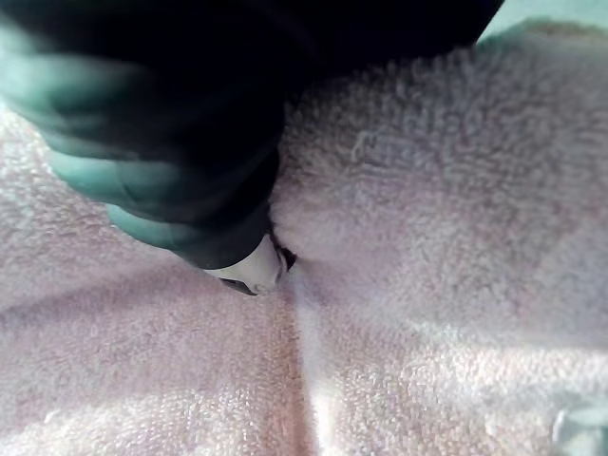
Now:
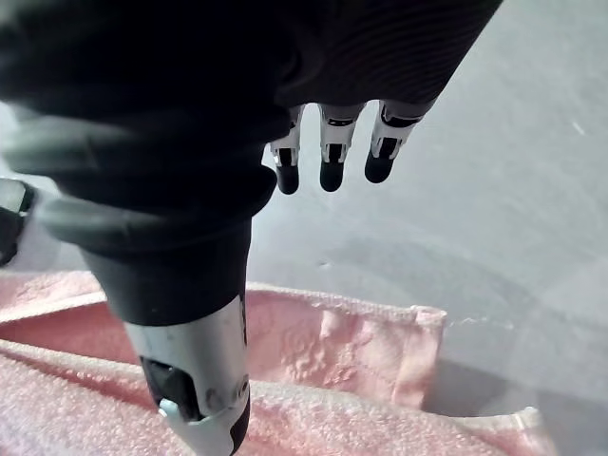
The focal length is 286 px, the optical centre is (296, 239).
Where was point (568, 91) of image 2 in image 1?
out of view
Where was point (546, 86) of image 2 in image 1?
out of view
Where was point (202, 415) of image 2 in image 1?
on the gripper
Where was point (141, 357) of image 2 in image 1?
on the gripper
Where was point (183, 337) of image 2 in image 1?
moved
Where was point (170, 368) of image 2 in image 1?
on the gripper
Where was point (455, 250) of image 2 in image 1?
hidden
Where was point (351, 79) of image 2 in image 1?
on the gripper
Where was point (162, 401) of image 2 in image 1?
on the gripper
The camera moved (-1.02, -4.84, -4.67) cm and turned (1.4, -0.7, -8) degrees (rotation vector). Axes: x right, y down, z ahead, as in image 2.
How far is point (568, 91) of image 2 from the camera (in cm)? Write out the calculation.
Match in image 1: out of view, so can't triangulate
Depth by eye ≈ 33.7 cm
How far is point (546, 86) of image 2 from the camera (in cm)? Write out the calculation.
Match in image 1: out of view, so can't triangulate
Depth by eye ≈ 33.4 cm
